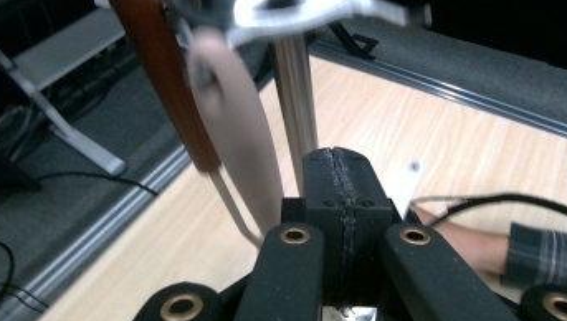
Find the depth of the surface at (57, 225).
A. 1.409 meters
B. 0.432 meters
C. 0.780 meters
A

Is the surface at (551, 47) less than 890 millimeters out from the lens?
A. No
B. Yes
A

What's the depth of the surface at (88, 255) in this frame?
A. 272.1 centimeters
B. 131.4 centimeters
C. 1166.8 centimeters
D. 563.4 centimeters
B

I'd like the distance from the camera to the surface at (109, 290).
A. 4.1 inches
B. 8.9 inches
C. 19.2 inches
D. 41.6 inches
C

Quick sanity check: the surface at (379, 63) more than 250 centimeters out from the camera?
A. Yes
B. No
B

